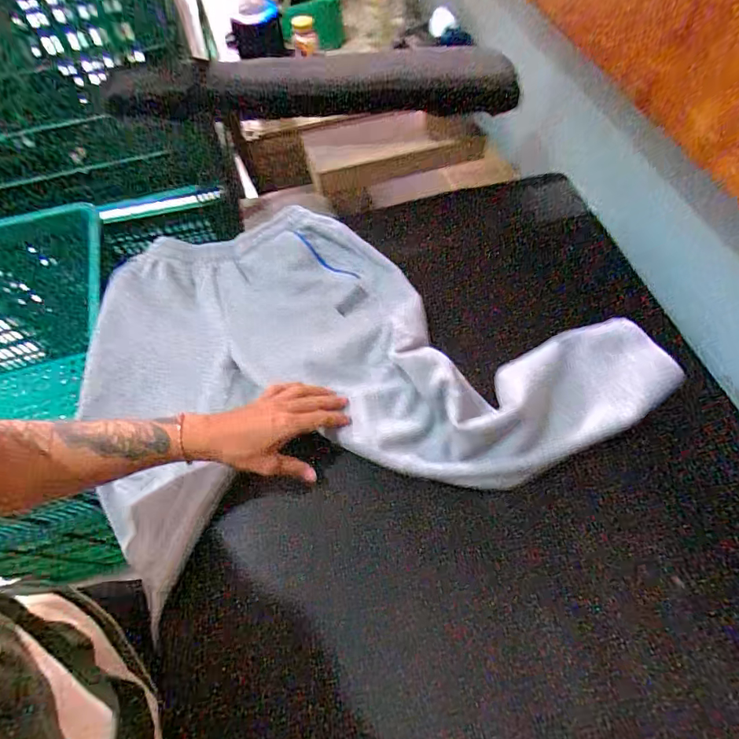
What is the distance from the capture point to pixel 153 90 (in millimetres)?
697

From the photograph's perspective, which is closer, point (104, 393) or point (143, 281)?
point (104, 393)

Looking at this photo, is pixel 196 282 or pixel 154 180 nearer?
pixel 196 282

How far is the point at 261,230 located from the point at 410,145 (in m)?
0.291

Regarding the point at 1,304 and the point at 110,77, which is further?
the point at 1,304

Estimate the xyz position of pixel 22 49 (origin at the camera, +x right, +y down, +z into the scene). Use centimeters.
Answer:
(-47.1, -43.4, 61.1)

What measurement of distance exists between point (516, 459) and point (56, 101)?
2.749ft

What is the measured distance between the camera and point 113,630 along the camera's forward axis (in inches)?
19.29

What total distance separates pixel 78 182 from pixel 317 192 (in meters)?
0.436

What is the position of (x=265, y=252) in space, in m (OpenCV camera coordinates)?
(-0.165, -0.185, 0.714)

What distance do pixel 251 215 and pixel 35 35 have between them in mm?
364

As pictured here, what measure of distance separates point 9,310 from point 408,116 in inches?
33.62

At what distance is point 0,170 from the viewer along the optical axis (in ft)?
2.495

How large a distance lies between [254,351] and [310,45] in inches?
29.85

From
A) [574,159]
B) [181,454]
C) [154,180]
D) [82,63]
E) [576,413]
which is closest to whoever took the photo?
[181,454]

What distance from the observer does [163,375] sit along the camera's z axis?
618mm

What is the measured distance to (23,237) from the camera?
769 millimetres

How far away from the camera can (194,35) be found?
136.9cm

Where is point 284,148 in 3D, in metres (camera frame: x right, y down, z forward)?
(-0.177, -0.462, 0.943)

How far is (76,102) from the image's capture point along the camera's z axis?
69.5cm

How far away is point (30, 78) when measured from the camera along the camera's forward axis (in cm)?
64.3

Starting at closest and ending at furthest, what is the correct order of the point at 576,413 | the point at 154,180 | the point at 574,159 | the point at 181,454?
the point at 181,454 → the point at 576,413 → the point at 154,180 → the point at 574,159

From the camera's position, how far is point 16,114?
0.689 m
